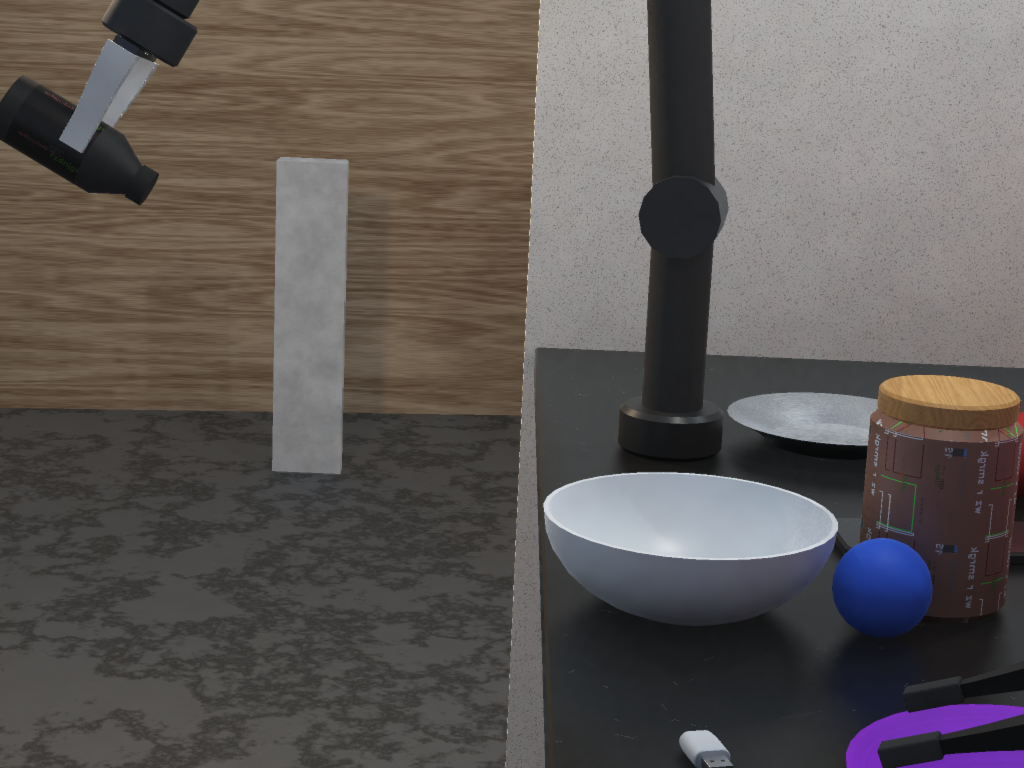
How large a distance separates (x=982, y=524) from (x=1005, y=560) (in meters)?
0.037

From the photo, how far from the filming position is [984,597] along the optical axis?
3.725 ft

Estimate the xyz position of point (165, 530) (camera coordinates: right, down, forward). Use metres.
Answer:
(-0.609, 0.257, 3.395)

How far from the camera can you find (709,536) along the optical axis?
1212 millimetres

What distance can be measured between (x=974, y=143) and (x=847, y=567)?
807 mm

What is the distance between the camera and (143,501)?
3556 millimetres

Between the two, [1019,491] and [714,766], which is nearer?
[714,766]

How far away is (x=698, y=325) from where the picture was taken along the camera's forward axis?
145.6 cm

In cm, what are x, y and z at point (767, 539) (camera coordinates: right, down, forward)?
(15.8, 9.6, 119.5)

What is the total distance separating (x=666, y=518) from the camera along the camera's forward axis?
3.999 ft

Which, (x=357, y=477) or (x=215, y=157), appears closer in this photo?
(x=357, y=477)

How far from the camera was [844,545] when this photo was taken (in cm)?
125.4

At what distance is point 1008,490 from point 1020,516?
244 millimetres

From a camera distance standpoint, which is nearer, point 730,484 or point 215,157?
point 730,484

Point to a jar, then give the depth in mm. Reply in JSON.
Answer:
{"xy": [947, 485], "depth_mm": 1113}

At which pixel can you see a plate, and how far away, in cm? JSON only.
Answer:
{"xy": [810, 422], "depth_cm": 158.3}

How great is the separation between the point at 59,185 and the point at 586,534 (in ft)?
10.168

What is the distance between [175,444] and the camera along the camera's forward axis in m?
3.946

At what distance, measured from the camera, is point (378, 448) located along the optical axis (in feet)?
13.068
